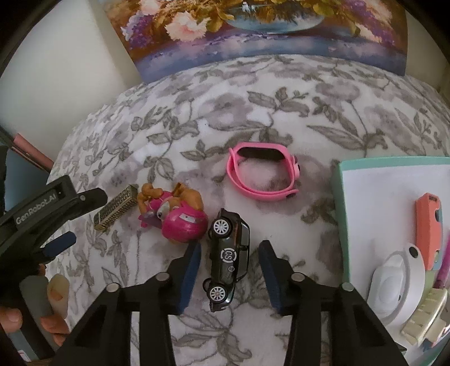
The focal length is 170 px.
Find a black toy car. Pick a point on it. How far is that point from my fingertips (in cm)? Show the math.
Where the fingertips would meet: pixel (229, 245), depth ≈ 12.9 cm
Black toy car: pixel (228, 253), depth ≈ 10.7 cm
Ahead = object depth − fingertip depth = 10.7 − 12.9 = -2.2 cm
Right of the fingertips ≈ -0.1 cm
Down from the fingertips ≈ -0.1 cm
Distance = √(ahead² + right² + down²) = √((-2.2)² + (-0.1)² + (-0.1)²) = 2.2 cm
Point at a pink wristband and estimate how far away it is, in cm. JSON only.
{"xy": [263, 176], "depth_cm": 14.9}
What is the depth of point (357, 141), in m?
0.132
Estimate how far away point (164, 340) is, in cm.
4.1
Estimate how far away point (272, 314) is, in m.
0.108
